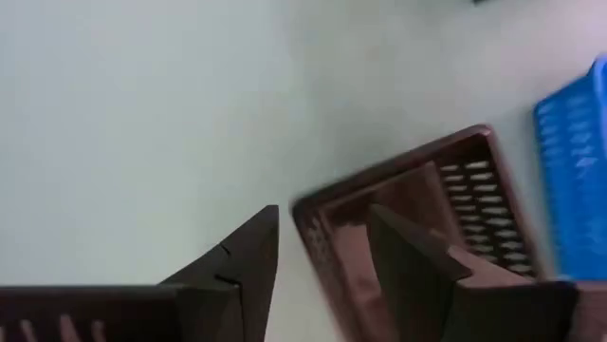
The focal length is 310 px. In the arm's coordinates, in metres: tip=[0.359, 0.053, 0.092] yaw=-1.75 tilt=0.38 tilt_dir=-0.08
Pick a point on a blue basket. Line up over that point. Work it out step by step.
Blue basket: pixel (570, 113)
Where the gripper would land: (324, 198)
Offset right in the picture ≈ 0.147 m
Offset up in the picture ≈ 0.053 m
Picture right, in the arm's axes = (cos(yaw), sin(yaw)) = (cos(-1.75), sin(-1.75)) = (-0.178, -0.984)
Picture up, in the arm's axes = (-sin(yaw), cos(yaw)) = (0.984, -0.178)
Move = offset right × picture right + offset up × picture up = 0.147 × (-0.178, -0.984) + 0.053 × (0.984, -0.178) = (0.026, -0.154) m
Target = tip + move = (0.359, 0.053) + (0.026, -0.154) = (0.385, -0.101) m
Length of the move = √(0.026² + (-0.154)²) = 0.156 m
Already lined up (within 0.02 m)? 0.156 ≥ 0.02, so no
